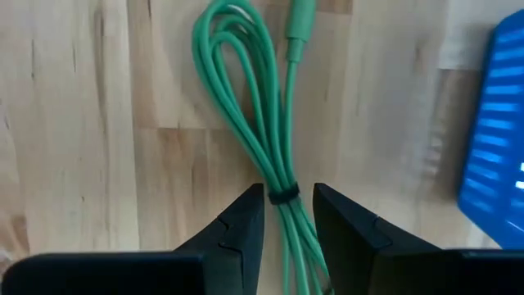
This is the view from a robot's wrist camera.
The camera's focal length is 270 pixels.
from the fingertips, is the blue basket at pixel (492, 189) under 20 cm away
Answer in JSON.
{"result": true}
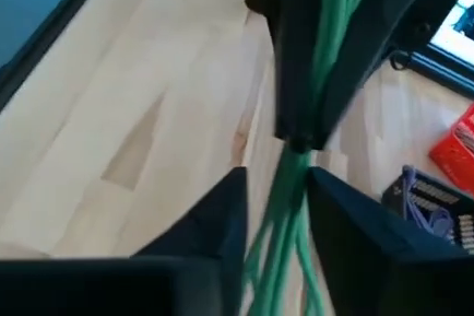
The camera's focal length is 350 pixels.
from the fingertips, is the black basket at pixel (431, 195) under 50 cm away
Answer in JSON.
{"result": true}
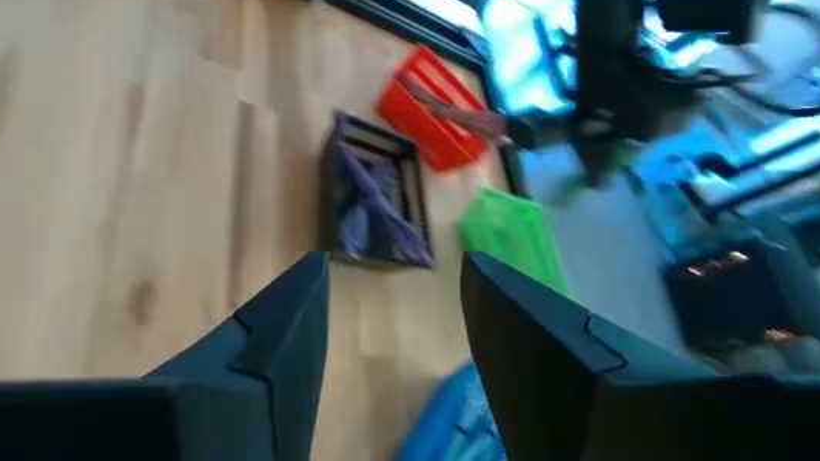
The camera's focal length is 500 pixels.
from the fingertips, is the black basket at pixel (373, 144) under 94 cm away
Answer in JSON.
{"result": true}
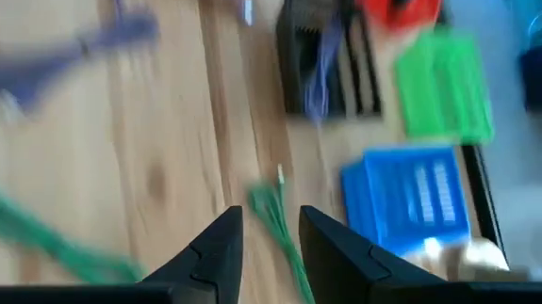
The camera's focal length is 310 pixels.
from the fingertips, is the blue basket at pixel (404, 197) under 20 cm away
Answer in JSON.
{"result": false}
